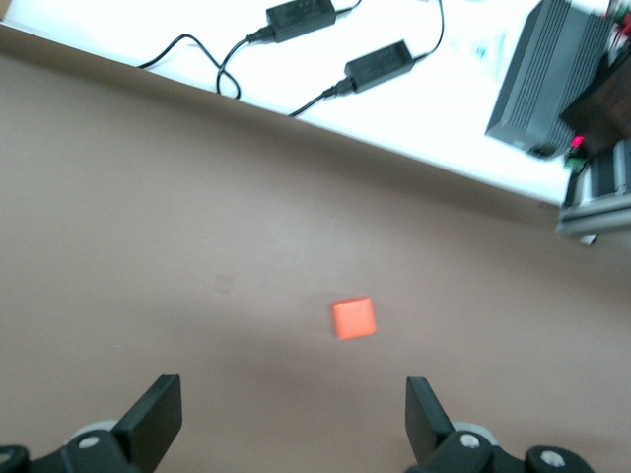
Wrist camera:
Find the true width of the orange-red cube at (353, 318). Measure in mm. 63 mm
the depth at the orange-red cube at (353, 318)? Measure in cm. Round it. 54 cm
